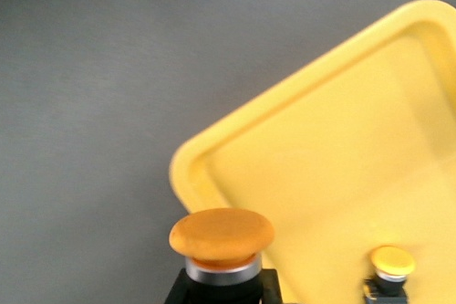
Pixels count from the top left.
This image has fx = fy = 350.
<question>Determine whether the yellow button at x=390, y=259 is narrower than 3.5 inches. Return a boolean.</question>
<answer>true</answer>
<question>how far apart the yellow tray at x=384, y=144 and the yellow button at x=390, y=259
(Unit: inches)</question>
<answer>about 4.3 inches</answer>
